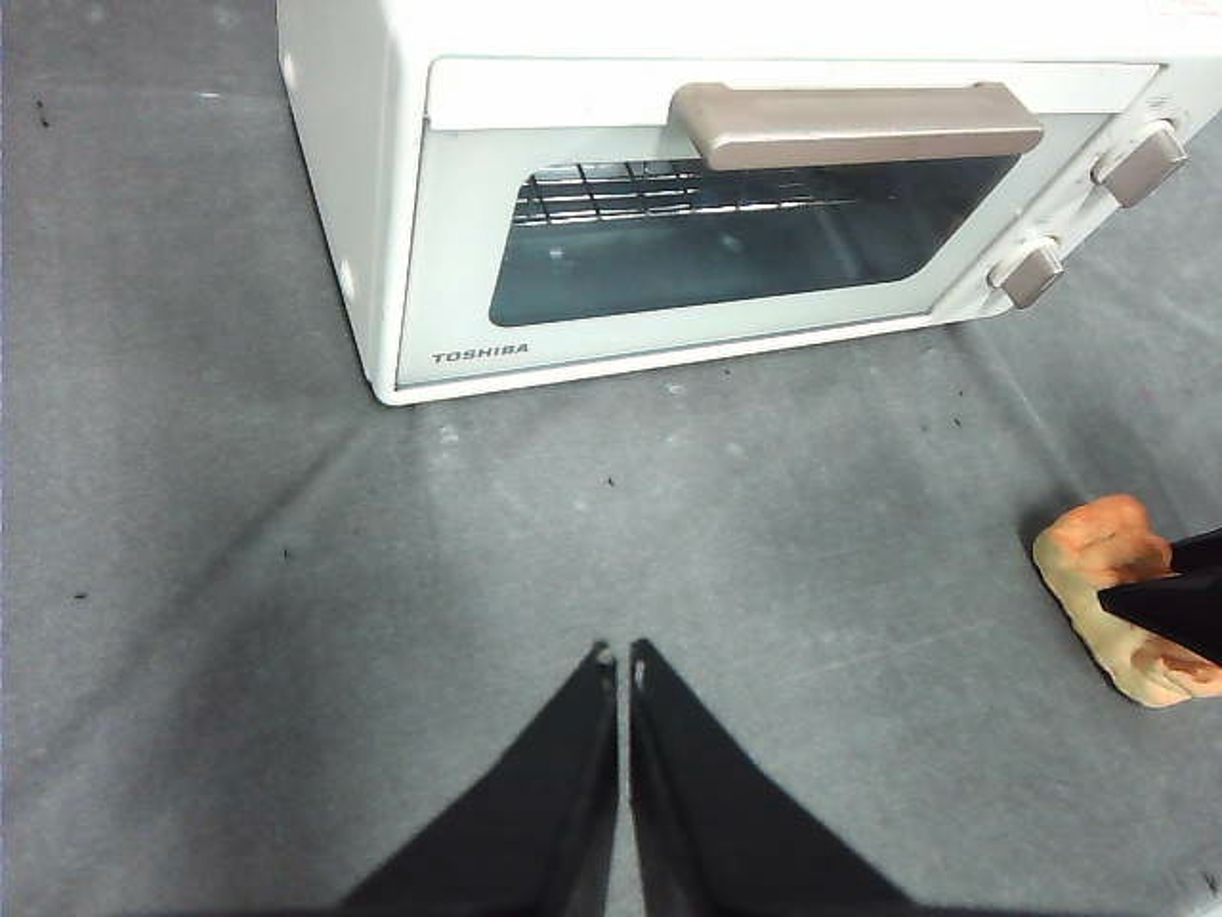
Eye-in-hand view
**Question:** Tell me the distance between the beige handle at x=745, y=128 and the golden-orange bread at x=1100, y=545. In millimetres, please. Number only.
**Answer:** 297

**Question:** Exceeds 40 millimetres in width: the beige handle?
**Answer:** nope

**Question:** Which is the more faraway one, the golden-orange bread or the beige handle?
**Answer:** golden-orange bread

